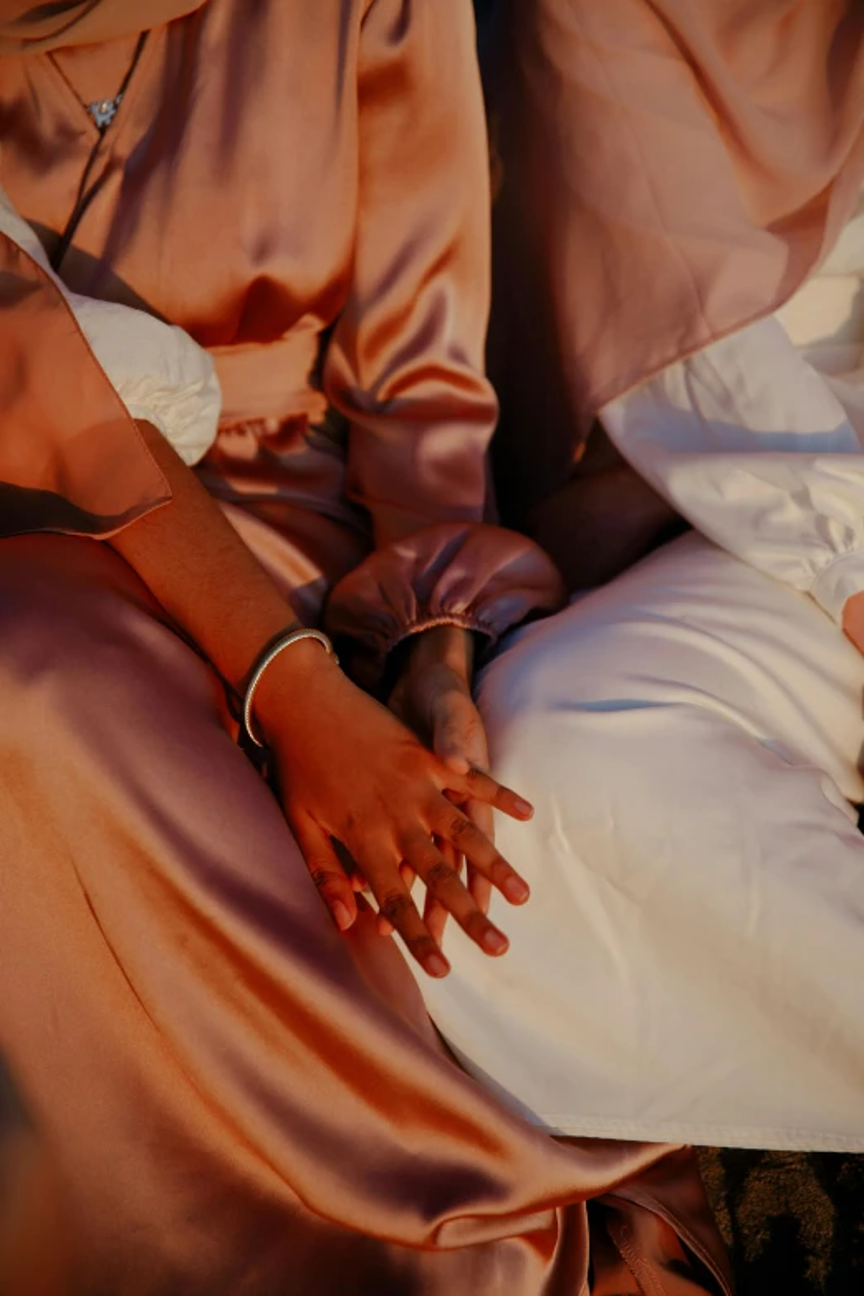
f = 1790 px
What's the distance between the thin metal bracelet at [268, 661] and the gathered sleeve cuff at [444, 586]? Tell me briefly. Somewhere around 136 mm.
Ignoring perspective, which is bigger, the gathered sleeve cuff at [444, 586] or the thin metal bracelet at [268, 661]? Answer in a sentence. That would be the gathered sleeve cuff.
